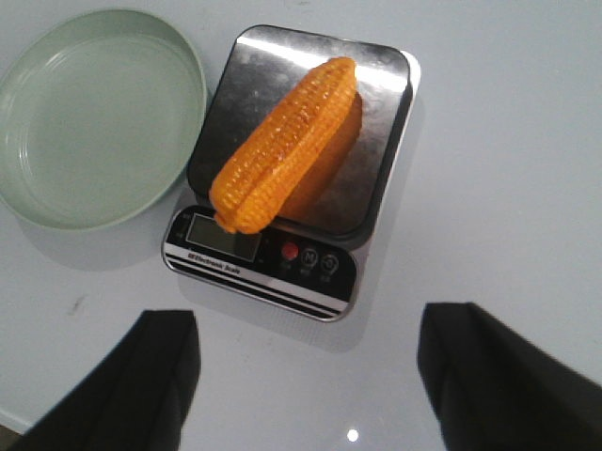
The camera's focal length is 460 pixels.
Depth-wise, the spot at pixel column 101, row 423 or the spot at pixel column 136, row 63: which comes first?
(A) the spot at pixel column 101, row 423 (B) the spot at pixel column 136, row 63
(A)
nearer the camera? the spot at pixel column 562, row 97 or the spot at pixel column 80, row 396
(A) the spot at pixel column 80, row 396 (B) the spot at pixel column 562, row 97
(A)
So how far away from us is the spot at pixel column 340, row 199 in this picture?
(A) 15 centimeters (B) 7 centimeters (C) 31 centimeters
(C)
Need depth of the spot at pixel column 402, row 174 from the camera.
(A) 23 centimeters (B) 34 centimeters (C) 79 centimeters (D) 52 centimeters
(B)
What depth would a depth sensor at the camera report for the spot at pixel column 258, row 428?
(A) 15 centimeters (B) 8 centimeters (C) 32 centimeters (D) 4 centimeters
(C)
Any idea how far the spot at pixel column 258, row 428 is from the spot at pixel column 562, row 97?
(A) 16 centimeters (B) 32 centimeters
(B)
